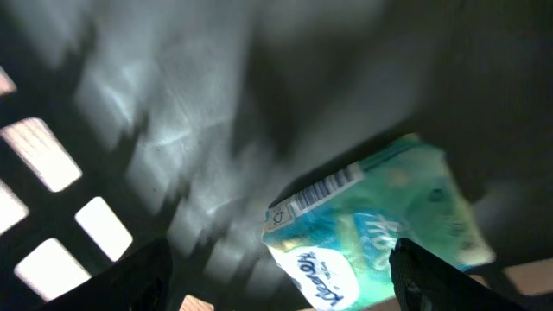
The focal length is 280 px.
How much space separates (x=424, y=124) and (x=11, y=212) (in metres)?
0.146

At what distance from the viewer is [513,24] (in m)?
0.094

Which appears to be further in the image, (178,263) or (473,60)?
(178,263)

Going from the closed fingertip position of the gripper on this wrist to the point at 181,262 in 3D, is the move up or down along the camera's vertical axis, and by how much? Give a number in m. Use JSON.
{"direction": "down", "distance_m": 0.022}

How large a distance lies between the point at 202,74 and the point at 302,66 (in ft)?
0.127

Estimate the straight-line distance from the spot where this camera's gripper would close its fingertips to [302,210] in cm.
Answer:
2.5

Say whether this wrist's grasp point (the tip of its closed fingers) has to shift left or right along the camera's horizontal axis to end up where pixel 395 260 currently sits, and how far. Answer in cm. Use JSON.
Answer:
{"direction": "right", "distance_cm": 3.8}

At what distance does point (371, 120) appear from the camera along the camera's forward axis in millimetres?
113

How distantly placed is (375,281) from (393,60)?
0.278ft

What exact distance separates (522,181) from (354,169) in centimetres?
7.7

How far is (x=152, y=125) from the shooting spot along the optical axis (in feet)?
0.389

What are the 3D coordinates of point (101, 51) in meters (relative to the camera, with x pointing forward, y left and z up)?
(0.105, 0.067, 0.040)

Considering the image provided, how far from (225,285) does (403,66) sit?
0.136 m

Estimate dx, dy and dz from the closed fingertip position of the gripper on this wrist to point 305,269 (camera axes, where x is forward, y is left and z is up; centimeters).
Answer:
(1.9, -1.2, -1.3)

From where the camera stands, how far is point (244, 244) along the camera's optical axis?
0.481 feet

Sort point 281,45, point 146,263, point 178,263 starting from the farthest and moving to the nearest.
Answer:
point 178,263 → point 281,45 → point 146,263

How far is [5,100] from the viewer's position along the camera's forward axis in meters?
0.091

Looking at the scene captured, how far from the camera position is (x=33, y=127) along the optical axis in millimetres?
96

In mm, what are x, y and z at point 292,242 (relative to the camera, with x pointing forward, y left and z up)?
(112, -6, -34)

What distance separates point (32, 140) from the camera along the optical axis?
9.5cm

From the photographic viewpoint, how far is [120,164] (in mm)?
122

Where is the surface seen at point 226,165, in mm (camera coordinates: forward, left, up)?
(126, 23, -4)

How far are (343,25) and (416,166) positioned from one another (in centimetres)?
5.5

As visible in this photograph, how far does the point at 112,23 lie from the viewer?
101 millimetres

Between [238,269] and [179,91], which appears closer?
[179,91]

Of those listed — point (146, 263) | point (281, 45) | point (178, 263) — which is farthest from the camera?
point (178, 263)

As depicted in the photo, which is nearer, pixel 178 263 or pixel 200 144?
pixel 200 144
